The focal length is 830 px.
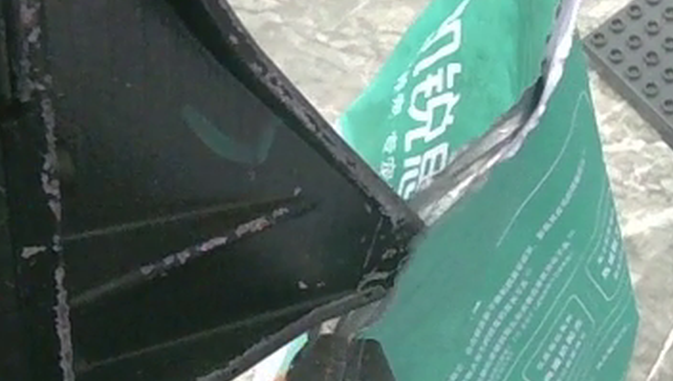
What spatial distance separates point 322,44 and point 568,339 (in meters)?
0.404

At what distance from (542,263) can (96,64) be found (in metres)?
0.127

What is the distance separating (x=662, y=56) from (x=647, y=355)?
193 mm

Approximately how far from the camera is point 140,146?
0.116m

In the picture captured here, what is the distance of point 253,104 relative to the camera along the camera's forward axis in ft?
0.410

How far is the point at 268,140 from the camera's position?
0.129 metres

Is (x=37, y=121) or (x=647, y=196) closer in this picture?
(x=37, y=121)

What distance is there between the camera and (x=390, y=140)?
8.89 inches

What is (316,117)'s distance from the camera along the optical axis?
0.432ft

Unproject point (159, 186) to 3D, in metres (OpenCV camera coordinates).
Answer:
(-0.025, 0.000, 0.120)

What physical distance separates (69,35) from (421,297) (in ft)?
0.295

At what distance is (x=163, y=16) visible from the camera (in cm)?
11.0

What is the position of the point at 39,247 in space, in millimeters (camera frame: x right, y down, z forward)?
(-34, 7, 96)

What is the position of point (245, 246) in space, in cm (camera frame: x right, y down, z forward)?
(-1.4, 0.9, 13.2)

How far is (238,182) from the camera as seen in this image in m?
0.128

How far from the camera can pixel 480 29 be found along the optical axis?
0.685ft

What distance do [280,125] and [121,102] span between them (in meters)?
0.027

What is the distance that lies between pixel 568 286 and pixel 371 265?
8.3 centimetres

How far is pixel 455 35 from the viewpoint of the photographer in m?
0.216
